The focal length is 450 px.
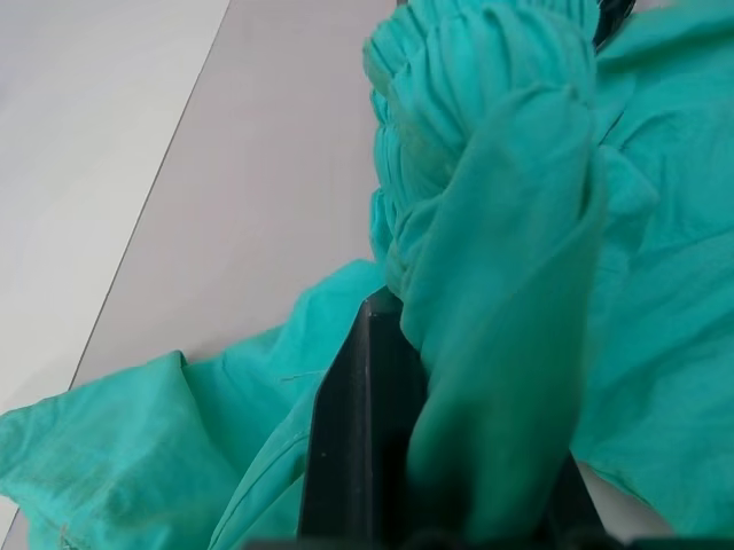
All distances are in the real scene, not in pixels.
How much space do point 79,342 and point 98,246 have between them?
6.6 cm

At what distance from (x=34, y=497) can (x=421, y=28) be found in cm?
20.0

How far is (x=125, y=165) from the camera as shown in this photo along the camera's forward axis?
319 mm

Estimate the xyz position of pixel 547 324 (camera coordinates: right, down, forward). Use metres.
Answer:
(0.026, 0.007, 0.064)

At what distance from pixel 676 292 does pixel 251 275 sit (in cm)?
19.1

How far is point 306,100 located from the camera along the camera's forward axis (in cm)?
30.1

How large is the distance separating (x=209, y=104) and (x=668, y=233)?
0.982ft

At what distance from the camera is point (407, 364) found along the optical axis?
6.4 cm

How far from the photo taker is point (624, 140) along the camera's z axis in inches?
7.25

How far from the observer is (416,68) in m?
0.07

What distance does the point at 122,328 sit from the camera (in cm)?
25.0

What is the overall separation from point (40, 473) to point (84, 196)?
210mm

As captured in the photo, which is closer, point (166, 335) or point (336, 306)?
point (336, 306)

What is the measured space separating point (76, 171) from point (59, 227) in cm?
5.2

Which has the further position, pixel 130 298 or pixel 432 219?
pixel 130 298

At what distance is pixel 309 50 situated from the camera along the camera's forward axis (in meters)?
0.33

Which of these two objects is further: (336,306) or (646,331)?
(336,306)

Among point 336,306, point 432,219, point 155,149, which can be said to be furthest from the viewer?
point 155,149

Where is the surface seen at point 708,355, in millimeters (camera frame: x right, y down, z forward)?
(110, 26, 141)

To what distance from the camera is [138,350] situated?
0.24 meters

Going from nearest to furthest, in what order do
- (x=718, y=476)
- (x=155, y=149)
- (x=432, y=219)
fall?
(x=432, y=219)
(x=718, y=476)
(x=155, y=149)

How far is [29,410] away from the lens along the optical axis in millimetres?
195

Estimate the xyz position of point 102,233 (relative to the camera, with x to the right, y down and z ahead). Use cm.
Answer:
(-17.1, -2.7, 29.2)
